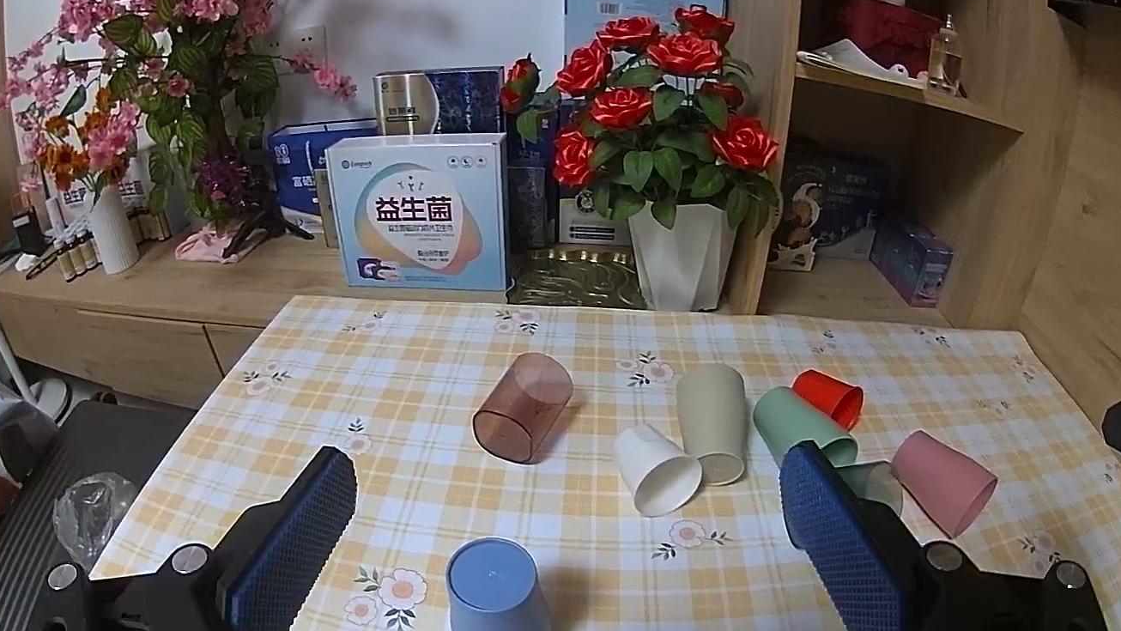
Query: With two side-by-side cameras at this spot, which would have the bigger pixel offset between views: the beige cup at pixel (713, 413) or the blue cup at pixel (499, 610)?
Result: The blue cup.
Query: If crop_x is updated from the pink cup at pixel (942, 478)'s center x to the beige cup at pixel (713, 413)'s center x, does the crop move toward the right or left?
Result: Left.
Query: If motion from the pink cup at pixel (942, 478)'s position to the blue cup at pixel (499, 610)'s position continued one more equal step, would it end up to the left or right of the blue cup at pixel (499, 610)?
Result: Left.
Query: From the camera's view, to catch the blue cup at pixel (499, 610) before it topples sideways into the beige cup at pixel (713, 413), put the support on its left or right side?
Result: Right.
